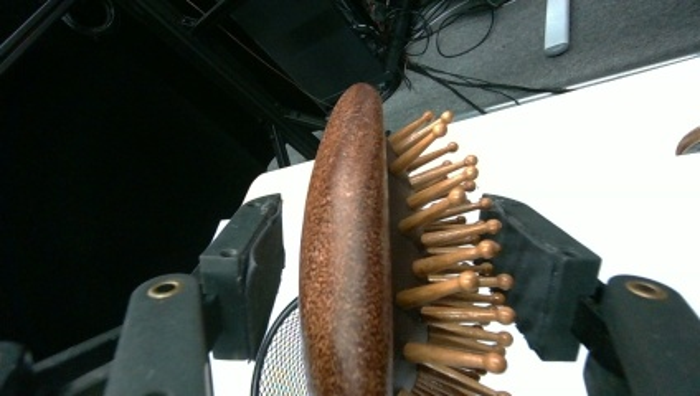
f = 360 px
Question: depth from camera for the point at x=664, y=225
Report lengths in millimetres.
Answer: 199 mm.

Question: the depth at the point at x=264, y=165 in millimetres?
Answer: 1624 mm.

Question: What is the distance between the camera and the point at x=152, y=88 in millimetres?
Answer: 1254 mm.

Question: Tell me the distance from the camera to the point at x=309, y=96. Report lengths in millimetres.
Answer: 1503 mm.

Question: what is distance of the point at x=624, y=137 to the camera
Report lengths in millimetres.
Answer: 258 mm.

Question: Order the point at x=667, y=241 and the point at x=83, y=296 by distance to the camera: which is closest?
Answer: The point at x=667, y=241.

